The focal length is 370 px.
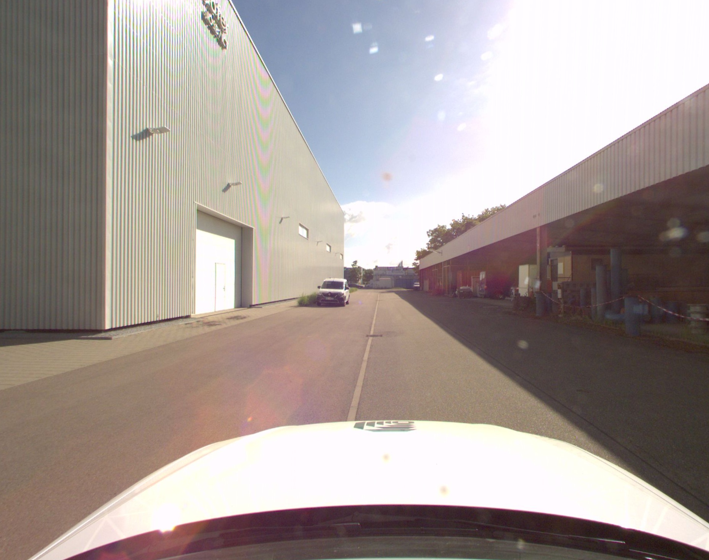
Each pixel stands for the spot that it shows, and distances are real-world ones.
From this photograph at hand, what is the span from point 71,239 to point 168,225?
3.05m

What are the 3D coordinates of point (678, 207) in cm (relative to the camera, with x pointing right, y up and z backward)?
(1587, 349, -1704)

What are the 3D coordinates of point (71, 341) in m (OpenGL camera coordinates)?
(-6.69, -1.45, -9.29)

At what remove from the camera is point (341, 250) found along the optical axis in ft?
218

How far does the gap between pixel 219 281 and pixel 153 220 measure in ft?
21.2

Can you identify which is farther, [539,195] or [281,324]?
[539,195]

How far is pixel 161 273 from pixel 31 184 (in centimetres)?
385

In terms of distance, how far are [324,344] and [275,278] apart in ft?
54.1

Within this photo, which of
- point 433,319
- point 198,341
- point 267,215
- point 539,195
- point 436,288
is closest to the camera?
point 198,341

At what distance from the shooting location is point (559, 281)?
50.8 ft

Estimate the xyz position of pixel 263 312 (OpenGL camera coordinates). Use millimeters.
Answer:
(-4379, -1544, -18511)

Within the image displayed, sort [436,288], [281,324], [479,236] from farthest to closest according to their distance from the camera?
[436,288] > [479,236] > [281,324]

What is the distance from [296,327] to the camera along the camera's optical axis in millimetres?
12877

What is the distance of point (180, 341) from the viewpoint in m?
9.48

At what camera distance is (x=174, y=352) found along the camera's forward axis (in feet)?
26.3

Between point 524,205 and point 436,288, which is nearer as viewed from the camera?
point 524,205

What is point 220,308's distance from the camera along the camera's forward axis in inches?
723

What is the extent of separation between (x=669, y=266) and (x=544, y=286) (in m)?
6.45

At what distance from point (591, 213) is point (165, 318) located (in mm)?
21449

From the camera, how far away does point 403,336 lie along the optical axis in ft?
35.2

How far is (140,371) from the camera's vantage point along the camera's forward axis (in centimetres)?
631

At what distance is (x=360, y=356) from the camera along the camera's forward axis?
26.1 ft

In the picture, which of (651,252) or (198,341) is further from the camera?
(651,252)
